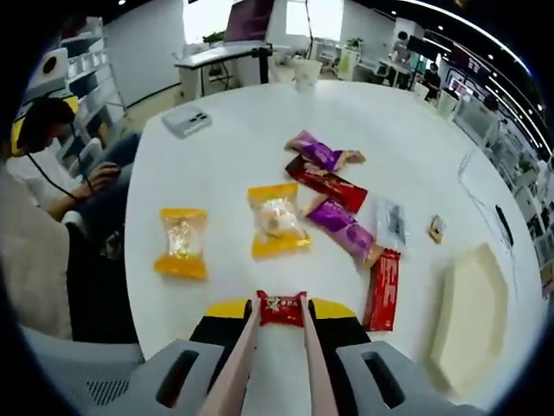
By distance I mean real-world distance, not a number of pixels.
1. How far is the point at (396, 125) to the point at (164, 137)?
49.3 cm.
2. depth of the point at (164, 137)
27.6 cm.
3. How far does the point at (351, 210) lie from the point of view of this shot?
18.4 cm.
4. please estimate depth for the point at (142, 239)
16.5 cm.
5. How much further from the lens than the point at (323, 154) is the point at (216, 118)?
8.7 cm.
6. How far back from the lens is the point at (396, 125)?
32.3 cm.
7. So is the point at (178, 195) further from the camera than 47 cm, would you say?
No.
